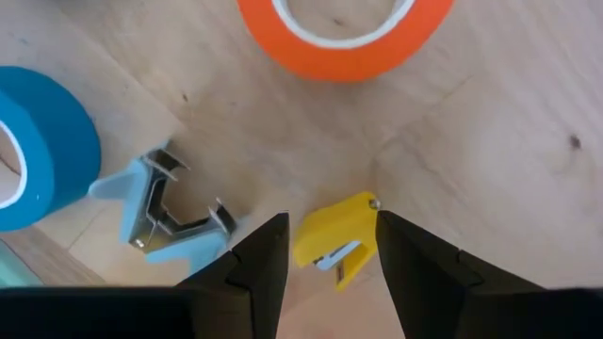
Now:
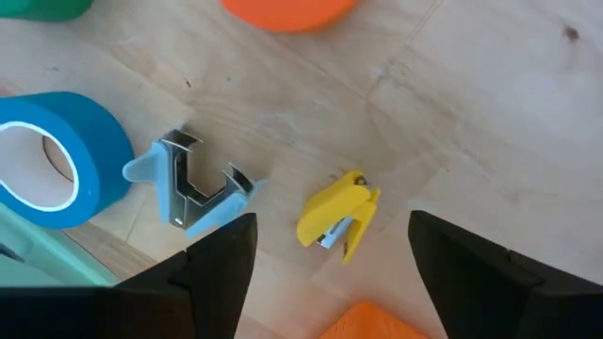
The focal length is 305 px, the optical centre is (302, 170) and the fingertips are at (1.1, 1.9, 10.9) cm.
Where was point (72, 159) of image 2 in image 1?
[21, 148]
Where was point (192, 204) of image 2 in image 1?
[160, 231]
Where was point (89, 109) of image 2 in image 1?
[58, 98]
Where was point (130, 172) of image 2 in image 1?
[98, 190]
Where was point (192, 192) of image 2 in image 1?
[163, 216]
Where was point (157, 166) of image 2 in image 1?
[132, 185]
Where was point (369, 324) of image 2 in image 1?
out of view
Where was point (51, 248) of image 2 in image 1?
out of view
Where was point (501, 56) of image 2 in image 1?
[509, 147]
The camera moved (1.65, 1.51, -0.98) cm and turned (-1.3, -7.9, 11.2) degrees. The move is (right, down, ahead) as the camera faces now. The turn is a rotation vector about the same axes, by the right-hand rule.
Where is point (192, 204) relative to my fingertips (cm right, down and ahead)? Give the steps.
Same point in image 1: (160, 231)
Lens distortion: small
Without the rotation = (160, 231) rotated by (1.3, 7.9, -11.2) degrees = (221, 242)
Shift in y = 242 - 204 = 38 px
Pixels from centre = 242 - 170 = 72 px
Depth = (focal length * move down - pixels from centre * move ahead) / shift = (305 * 1.51 - 72 * (-0.98)) / 38 = (460.55 - (-70.56)) / 38 = 531.11 / 38 = 14.0 cm
Right of the camera = (x - centre x) * depth / focal length = (192 - 302) * 14.0 / 305 = -5.0 cm
Down from the camera = (y - centre y) * depth / focal length = (204 - 170) * 14.0 / 305 = 1.6 cm
From the fingertips = (right, down, depth) - fingertips = (-5.0, 1.6, 14.0) - (1.1, 1.9, 10.9) = (-6.1, -0.3, 3.1) cm
Between the fingers? no
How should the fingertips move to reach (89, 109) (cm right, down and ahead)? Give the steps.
Same point in image 1: (58, 98)
Lens distortion: small
Without the rotation = (58, 98) rotated by (1.3, 7.9, -11.2) degrees = (111, 138)
Shift in y = 138 - 109 = 29 px
Pixels from centre = 138 - 170 = -32 px
Depth = (focal length * move down - pixels from centre * move ahead) / shift = (305 * 1.51 - (-32) * (-0.98)) / 29 = (460.55 - 31.36) / 29 = 429.19 / 29 = 14.8 cm
Right of the camera: about -10.5 cm
Down from the camera: about -3.0 cm
From the fingertips = (right, down, depth) - fingertips = (-10.5, -3.0, 14.8) - (1.1, 1.9, 10.9) = (-11.6, -4.9, 3.9) cm
Between the fingers? no
